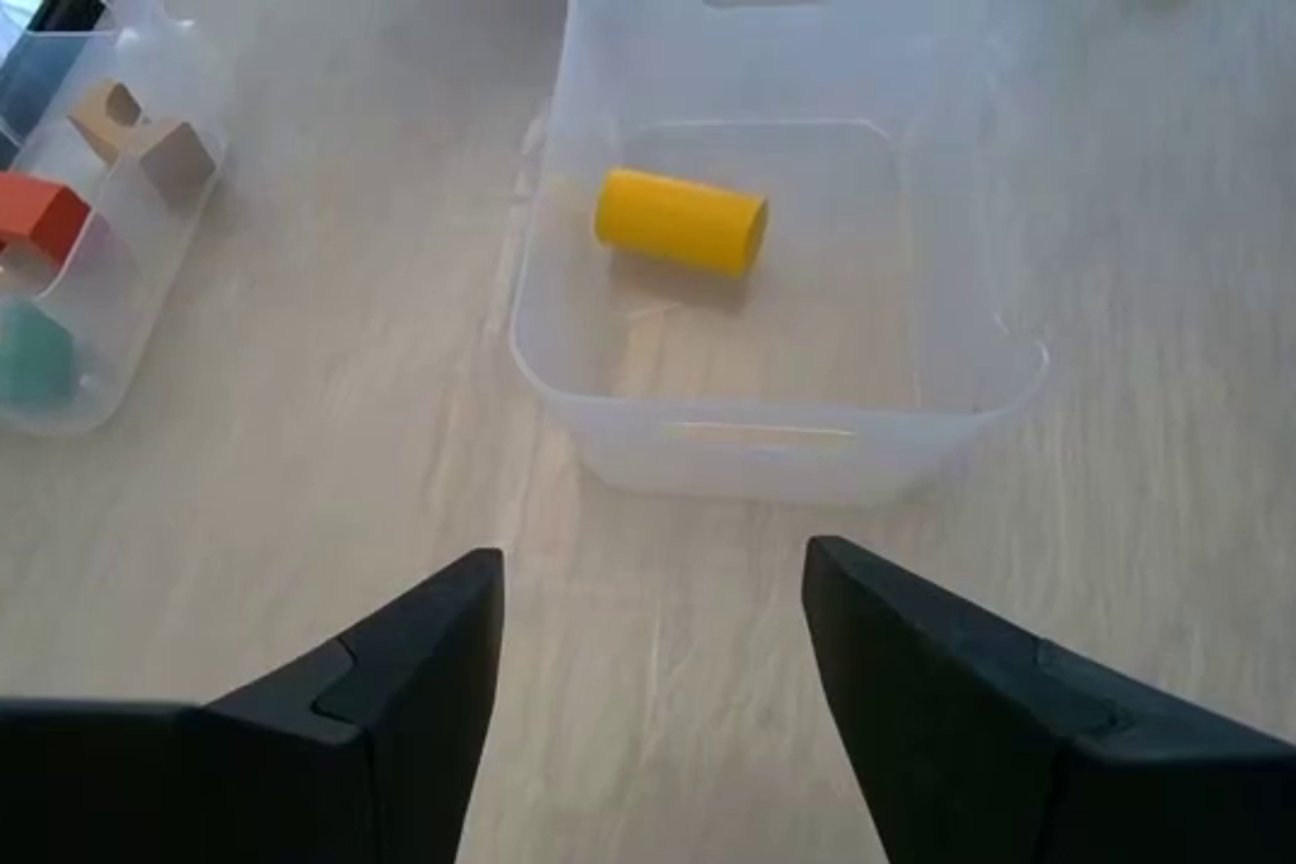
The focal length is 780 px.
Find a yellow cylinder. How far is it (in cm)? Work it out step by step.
Position in the image: (669, 218)
Edge pixels: (598, 204), (761, 239)
Apparent size = √((761 − 598)² + (239 − 204)²) = 167 px
True size ≈ 6.3 cm
Depth = focal length × true size ÷ apparent size = 780 × 6.3 ÷ 167 = 29.4 cm
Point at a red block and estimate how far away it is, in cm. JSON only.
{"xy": [3, 208], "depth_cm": 34.2}
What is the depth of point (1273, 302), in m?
0.273
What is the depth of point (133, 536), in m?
0.301
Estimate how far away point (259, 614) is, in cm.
28.0
